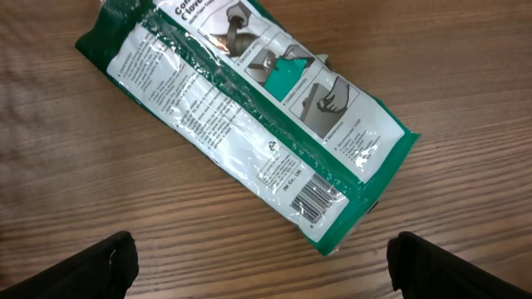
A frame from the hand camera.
how far is the barcode near [314, 199] from the package near [202, 58] in real life
14.9cm
would the barcode be more than 2cm across
Answer yes or no.
yes
